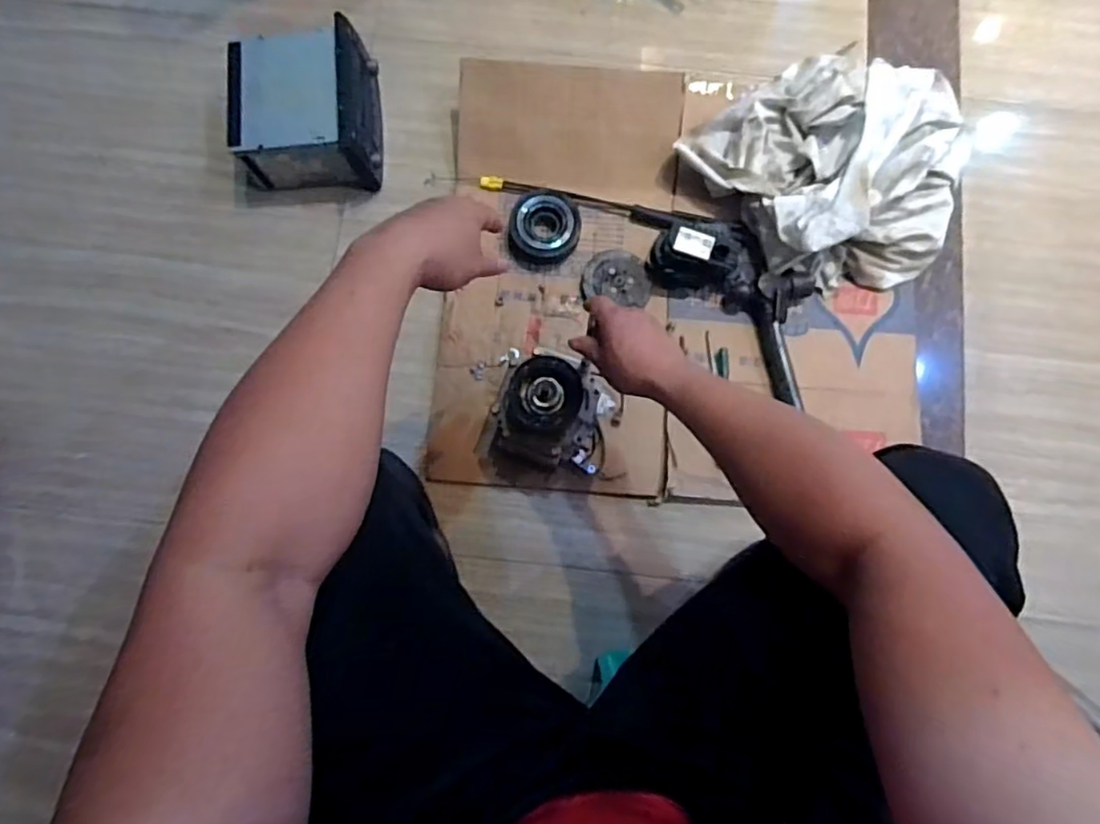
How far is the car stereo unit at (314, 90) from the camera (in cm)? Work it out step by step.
Edge pixels: (337, 11), (336, 187)
True size ≈ 25.6 cm
Size in the image = √((337 − 336)² + (187 − 11)²) = 176 px
Focal length ≈ 630 px
Depth = focal length × true size / size in the image = 630 × 25.6 / 176 = 91.6 cm
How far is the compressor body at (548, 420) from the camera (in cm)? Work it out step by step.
Edge pixels: (552, 354), (552, 473)
True size ≈ 15.2 cm
Size in the image = 473 − 354 = 119 px
Depth = focal length × true size / size in the image = 630 × 15.2 / 119 = 80.5 cm
